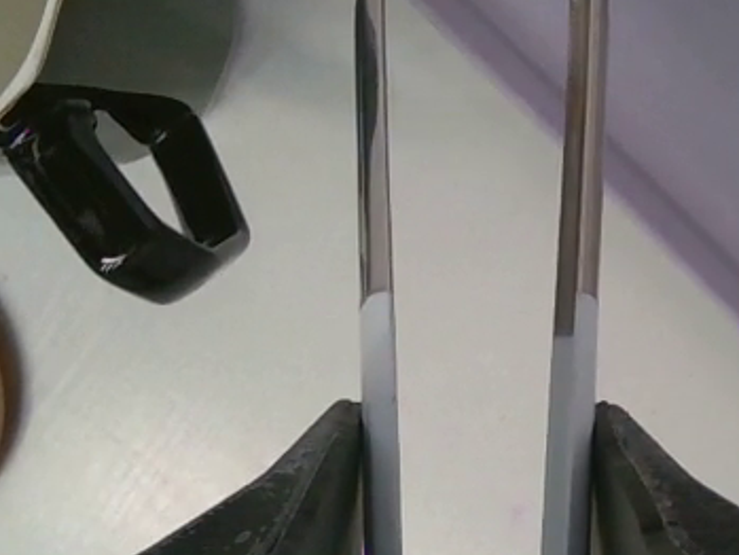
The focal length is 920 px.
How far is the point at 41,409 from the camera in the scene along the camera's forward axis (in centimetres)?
28.3

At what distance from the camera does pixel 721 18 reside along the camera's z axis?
22.8 cm

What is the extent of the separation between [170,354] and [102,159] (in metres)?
0.12

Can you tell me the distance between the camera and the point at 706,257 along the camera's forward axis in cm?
23.5

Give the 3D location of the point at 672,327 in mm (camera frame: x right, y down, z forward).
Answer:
(83, 13, 240)

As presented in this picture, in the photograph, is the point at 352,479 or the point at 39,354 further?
the point at 39,354

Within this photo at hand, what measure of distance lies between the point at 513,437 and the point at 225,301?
90mm

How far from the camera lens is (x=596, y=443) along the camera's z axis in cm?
12.6

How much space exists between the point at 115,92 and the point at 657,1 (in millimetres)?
136

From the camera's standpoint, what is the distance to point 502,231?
0.815ft

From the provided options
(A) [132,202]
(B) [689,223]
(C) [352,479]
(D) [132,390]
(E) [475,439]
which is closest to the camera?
(C) [352,479]

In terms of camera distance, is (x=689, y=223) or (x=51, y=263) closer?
(x=689, y=223)

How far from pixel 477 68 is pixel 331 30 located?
0.135 ft

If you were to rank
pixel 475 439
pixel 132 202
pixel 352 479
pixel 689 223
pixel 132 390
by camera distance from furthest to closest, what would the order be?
1. pixel 132 390
2. pixel 475 439
3. pixel 689 223
4. pixel 132 202
5. pixel 352 479

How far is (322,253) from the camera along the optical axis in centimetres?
26.0

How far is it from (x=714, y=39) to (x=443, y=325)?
4.12 inches

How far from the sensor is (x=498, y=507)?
256mm

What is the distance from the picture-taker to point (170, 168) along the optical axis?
0.735 feet

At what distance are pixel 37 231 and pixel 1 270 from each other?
0.02 meters

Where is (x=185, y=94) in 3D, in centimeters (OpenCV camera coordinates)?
(-4.2, -4.2, 22.2)

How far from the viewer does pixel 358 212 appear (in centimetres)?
24.7

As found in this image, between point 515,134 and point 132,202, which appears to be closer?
point 132,202

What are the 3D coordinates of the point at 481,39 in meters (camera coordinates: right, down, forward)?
(0.031, -0.063, 0.243)
